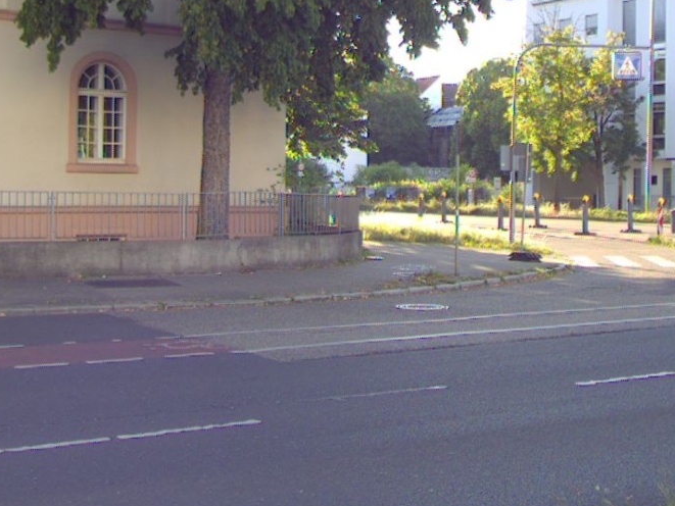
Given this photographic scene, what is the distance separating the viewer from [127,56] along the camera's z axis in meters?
21.2

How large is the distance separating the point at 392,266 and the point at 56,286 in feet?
22.6

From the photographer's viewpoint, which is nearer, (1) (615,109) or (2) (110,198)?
(2) (110,198)

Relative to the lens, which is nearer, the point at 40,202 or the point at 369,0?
the point at 369,0

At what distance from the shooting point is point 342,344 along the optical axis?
1002 cm

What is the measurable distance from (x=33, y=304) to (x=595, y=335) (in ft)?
23.6

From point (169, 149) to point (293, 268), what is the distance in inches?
214

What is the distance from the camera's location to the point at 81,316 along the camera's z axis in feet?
40.4

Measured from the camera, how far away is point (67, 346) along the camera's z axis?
9.65 meters

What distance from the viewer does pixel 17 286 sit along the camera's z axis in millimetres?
14319

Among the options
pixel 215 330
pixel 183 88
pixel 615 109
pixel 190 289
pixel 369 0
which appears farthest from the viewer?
pixel 615 109

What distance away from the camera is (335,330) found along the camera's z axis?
1084 centimetres

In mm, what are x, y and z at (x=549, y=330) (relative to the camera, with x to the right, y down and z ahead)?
(2268, 783, 11021)

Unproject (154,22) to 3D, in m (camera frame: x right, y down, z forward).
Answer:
(-4.00, -4.81, 21.41)

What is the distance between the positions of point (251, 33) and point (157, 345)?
27.2 feet

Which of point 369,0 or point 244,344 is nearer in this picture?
point 244,344

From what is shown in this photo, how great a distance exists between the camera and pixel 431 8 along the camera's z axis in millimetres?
18561

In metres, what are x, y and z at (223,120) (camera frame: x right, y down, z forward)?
(-2.24, -2.47, 19.33)

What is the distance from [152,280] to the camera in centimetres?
1584

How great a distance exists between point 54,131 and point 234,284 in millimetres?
6956

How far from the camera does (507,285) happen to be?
700 inches

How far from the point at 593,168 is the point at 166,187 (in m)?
53.1

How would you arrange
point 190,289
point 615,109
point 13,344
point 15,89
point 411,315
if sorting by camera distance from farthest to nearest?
point 615,109 > point 15,89 > point 190,289 > point 411,315 > point 13,344
